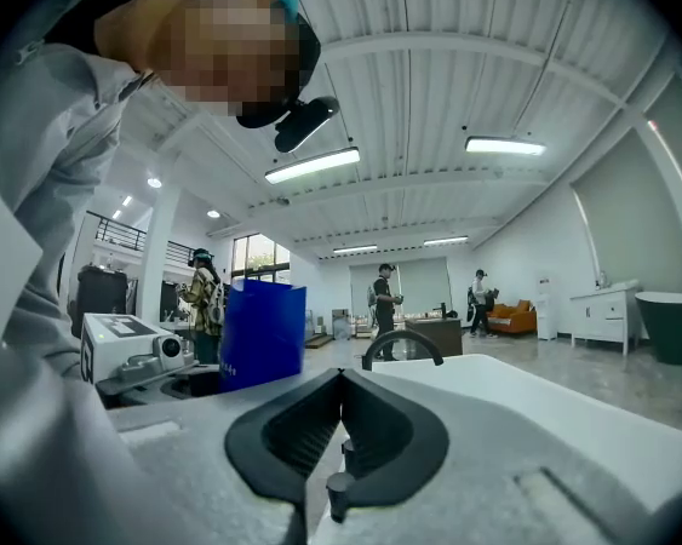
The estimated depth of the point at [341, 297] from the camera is 5.25 metres.
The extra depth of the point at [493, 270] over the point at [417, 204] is 0.76 metres.
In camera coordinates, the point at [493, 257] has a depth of 4.09 metres.
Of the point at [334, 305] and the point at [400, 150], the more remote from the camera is the point at [334, 305].
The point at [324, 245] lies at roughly 4.77 metres from the camera.
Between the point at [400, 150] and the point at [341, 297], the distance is 4.00 metres.
